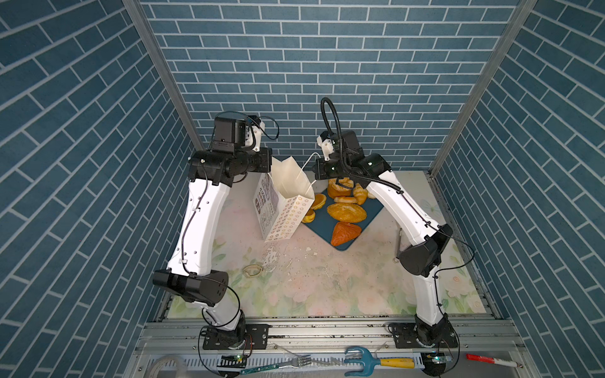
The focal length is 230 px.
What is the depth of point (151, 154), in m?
0.818
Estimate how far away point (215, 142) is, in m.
0.505
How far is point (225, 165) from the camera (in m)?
0.462
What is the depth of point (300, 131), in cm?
108.7
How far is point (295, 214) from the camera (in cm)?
83.6
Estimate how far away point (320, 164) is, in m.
0.706
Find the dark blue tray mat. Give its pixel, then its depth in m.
(336, 223), 1.016 m
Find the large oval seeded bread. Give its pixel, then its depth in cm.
(337, 211), 101.8 cm
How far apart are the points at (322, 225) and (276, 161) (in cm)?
36.3
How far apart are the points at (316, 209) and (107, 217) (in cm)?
71.2
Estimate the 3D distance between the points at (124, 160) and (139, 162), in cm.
5.8
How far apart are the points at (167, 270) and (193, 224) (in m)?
0.093
